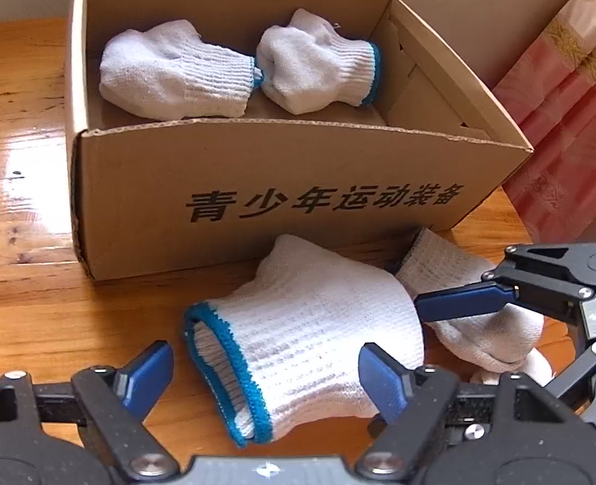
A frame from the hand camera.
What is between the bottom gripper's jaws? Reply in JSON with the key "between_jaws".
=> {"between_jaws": "white knitted item with a blue edge"}
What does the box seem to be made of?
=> The box seems to be made of brown cardboard.
is pixel (560, 271) nearer to camera compared to the blue cuff at (239, 356)
=> no
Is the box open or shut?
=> Open
